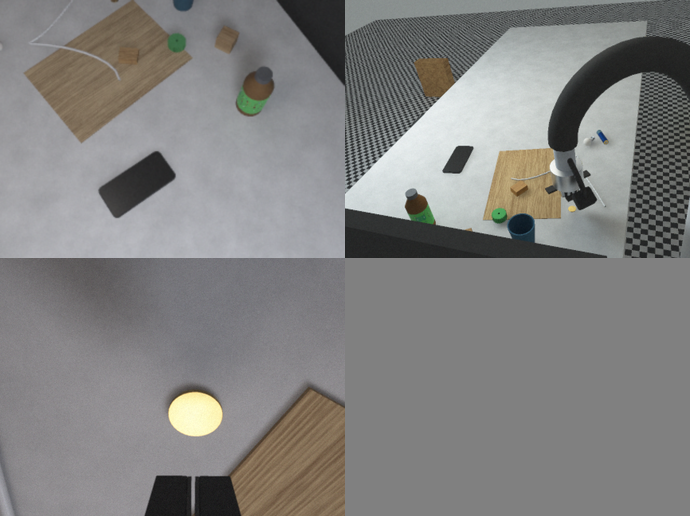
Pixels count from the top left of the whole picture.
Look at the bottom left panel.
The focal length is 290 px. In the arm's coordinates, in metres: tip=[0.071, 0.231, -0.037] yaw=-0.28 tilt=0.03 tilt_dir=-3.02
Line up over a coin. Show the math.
Coin: pixel (195, 412)
Spot straight below the gripper: (196, 424)
Error right in the picture ≈ 0.000 m
Error up in the picture ≈ 0.005 m
Picture right, in the arm's axes = (cos(yaw), sin(yaw)) = (cos(-0.28), sin(-0.28)) = (0.961, -0.276)
Picture up, in the arm's axes = (-sin(yaw), cos(yaw)) = (0.276, 0.961)
Move = error right × picture right + error up × picture up = 0.000 × (0.961, -0.276) + 0.005 × (0.276, 0.961) = (0.001, 0.005) m
Target = tip + move = (0.071, 0.231) + (0.001, 0.005) = (0.072, 0.236) m
Distance to move = √(0.001² + 0.005²) = 0.005 m
Lined up to begin with (within 0.02 m)? 0.005 < 0.02, so yes
